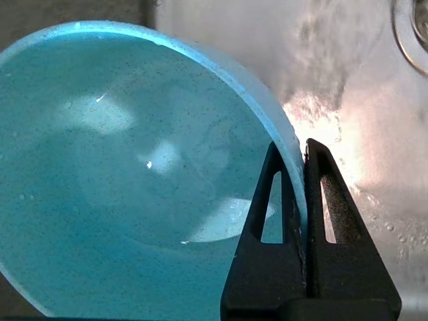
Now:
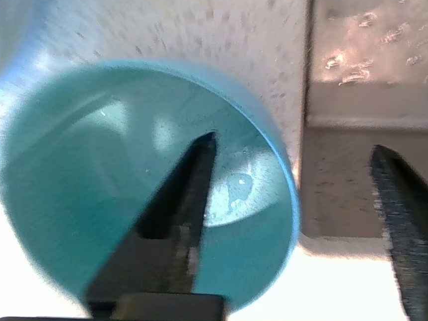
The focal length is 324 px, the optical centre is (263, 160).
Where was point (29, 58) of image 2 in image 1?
out of view
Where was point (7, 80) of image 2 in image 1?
out of view
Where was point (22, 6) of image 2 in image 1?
out of view
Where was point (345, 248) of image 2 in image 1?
out of view
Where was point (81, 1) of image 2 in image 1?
out of view
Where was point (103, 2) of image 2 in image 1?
out of view
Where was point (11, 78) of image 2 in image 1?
out of view
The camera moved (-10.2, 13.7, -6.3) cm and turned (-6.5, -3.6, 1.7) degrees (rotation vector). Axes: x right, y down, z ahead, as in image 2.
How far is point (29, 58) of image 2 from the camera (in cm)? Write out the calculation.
Match in image 1: out of view, so can't triangulate
Estimated depth ~ 19.5 cm
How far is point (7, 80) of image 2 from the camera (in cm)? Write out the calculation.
Match in image 1: out of view, so can't triangulate
Estimated depth ~ 19.8 cm
